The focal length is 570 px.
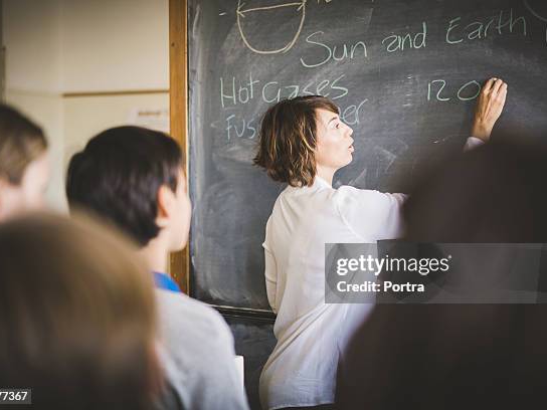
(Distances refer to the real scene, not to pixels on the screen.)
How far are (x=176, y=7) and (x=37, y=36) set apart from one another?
957 millimetres

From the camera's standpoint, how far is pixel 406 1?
1945 mm

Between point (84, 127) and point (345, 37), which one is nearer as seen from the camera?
point (345, 37)

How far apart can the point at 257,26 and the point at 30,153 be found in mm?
1397

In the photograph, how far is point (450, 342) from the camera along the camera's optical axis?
0.58 meters

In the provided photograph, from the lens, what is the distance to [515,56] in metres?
1.79

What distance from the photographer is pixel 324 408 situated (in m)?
1.69

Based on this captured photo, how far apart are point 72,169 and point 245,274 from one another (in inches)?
51.5

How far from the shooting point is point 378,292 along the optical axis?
1.88m

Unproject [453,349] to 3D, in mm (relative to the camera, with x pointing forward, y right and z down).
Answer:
(576, 182, 146)

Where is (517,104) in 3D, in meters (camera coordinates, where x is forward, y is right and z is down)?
(1.79, 0.77, -0.32)

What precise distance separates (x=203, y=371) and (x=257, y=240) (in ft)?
4.57

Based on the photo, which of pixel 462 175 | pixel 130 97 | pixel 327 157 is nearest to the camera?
pixel 462 175

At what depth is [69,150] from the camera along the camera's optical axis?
9.66 ft

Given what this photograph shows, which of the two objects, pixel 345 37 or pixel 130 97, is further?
pixel 130 97

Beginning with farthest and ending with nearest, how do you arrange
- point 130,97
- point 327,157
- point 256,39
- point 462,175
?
point 130,97 → point 256,39 → point 327,157 → point 462,175

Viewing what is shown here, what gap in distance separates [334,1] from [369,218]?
0.87m

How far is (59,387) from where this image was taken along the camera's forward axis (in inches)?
19.9

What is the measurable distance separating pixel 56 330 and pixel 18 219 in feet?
0.41

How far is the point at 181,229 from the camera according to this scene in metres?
1.10

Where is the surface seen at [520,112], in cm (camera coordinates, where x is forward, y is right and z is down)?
(179, 77, -29)

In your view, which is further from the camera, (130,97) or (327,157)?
(130,97)

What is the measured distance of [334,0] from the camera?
2.07m
